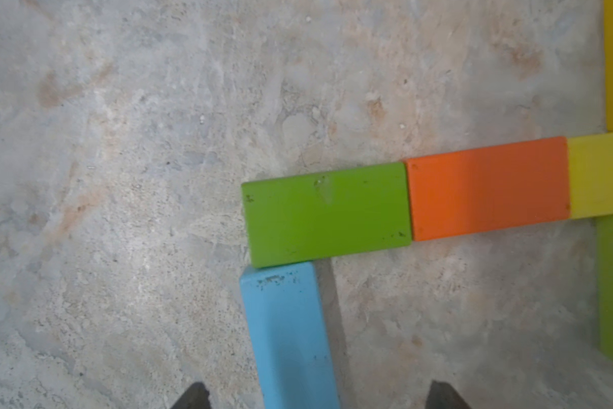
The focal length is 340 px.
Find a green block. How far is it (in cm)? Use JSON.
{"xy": [340, 212], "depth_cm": 12.7}
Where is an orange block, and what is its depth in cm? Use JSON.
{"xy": [496, 187], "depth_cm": 13.0}
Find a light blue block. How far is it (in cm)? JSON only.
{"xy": [279, 291], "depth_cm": 13.0}
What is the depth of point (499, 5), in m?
0.141
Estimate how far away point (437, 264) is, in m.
0.151
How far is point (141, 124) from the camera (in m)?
0.136
